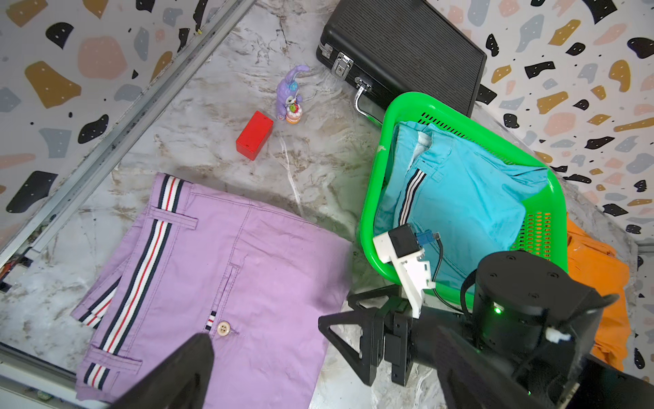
Prompt: What's the camera's distance to the surface at (456, 346) (centimetres)?
Response: 7.9

Prompt: does the surface at (220, 303) exceed 10 centimeters in distance from the camera
Yes or no?
Response: Yes.

Prompt: From this vantage point, how far off is the surface at (328, 288) (centimetres)?
Response: 30.3

Prompt: The surface at (278, 132) is how far from the camera (centimetres)?
Response: 36.7

Prompt: Find the distance between the surface at (109, 275) and the camera. (in centimetres)
Response: 26.2

Prompt: What is the distance between the camera and the surface at (517, 287) (centimetres)?
Response: 17.3

